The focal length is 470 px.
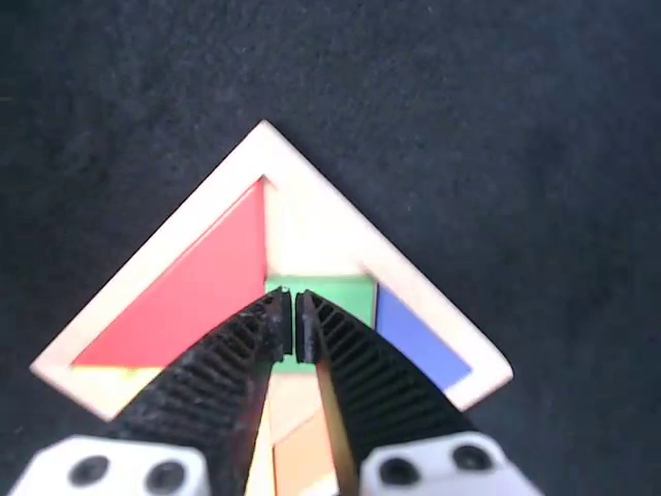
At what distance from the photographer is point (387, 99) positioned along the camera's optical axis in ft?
0.452

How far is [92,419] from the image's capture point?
0.184 meters

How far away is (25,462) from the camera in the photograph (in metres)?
0.194

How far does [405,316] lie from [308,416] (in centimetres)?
5.6

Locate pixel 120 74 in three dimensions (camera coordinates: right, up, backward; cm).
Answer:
(-5.9, 4.8, -13.5)

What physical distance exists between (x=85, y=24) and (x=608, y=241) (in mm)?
172

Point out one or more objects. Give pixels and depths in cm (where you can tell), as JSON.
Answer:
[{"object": "green square", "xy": [336, 292]}, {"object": "red triangle", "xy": [191, 300], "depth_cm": 16.1}]

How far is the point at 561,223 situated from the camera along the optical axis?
15.2 cm

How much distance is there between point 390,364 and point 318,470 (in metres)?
0.109

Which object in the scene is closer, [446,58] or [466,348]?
[446,58]

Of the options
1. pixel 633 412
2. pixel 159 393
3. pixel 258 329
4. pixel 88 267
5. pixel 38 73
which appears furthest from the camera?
pixel 633 412

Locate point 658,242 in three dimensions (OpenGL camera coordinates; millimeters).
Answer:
(109, 0, -154)

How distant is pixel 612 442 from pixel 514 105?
143 mm

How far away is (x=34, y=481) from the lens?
71 mm

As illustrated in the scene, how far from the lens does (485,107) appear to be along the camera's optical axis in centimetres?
13.9

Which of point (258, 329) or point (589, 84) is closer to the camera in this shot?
point (258, 329)

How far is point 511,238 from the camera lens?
0.506 ft

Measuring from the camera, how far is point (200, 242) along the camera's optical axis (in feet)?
0.501
